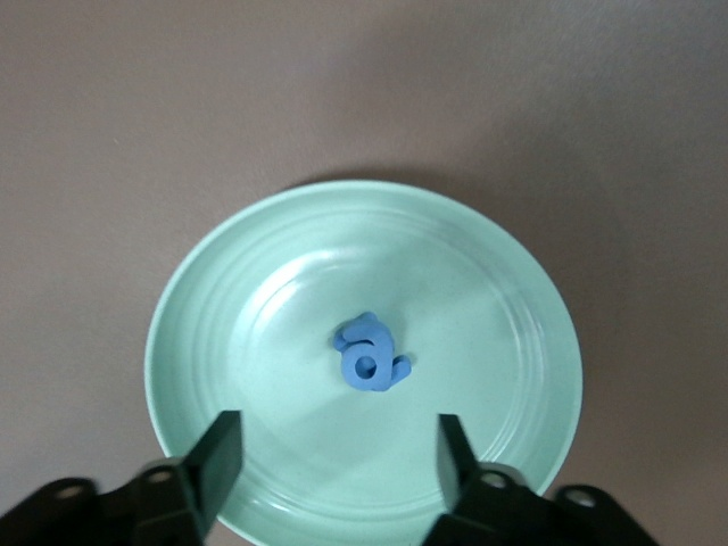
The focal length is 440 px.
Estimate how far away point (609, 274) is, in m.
0.207
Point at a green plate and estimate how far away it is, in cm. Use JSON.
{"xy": [339, 471], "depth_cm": 23.5}
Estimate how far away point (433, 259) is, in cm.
19.9
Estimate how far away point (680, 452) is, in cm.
23.0
